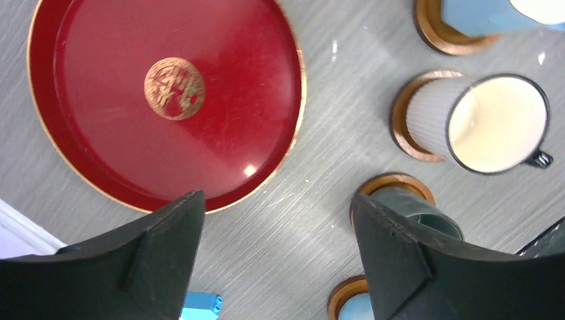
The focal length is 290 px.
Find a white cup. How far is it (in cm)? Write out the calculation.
Pixel: (477, 118)
Edge pixels: (475, 77), (482, 173)
Span in the image = √((482 - 475)² + (173 - 77)²) = 96 px
Physical span ≈ 8.5 cm
Distance from the camera = focal length · physical span / span in the image = 290 · 8.5 / 96 = 25.7 cm
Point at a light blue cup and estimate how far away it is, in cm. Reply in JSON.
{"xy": [479, 18], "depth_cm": 25.4}
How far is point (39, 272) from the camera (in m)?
0.05
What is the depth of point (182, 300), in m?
0.12
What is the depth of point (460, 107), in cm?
24.3
